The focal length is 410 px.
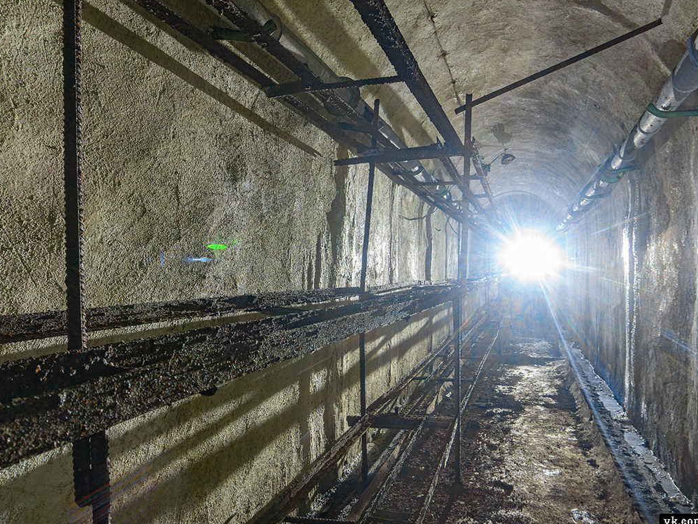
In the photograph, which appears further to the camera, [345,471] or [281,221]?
[345,471]

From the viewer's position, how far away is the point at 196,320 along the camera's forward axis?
233 cm

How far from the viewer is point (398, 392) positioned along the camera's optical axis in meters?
4.41

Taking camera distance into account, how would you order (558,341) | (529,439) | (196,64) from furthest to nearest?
1. (558,341)
2. (529,439)
3. (196,64)

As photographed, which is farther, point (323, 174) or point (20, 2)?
point (323, 174)

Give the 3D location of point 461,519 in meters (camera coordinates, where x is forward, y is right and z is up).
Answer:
(3.90, 1.09, -2.49)

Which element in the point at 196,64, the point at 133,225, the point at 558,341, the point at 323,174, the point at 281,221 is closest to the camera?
the point at 133,225

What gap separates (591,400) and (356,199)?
16.7 feet

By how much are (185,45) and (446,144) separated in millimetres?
2119

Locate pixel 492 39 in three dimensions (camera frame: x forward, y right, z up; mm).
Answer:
(4411, 1584, 2445)

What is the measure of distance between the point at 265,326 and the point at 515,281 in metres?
33.4

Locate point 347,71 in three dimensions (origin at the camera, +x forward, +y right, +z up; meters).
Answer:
(3.83, 0.00, 1.78)

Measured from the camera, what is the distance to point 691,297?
369 cm

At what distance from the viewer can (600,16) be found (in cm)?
371

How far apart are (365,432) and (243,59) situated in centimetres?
307

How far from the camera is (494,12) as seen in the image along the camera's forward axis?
13.0ft

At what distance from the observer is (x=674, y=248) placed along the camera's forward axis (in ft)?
13.7

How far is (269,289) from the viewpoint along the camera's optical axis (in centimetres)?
301

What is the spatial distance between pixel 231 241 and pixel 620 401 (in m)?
6.60

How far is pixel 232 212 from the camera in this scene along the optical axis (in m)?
2.65

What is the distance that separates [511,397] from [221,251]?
6579 millimetres

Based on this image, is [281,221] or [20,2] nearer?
[20,2]

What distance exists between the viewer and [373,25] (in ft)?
6.15
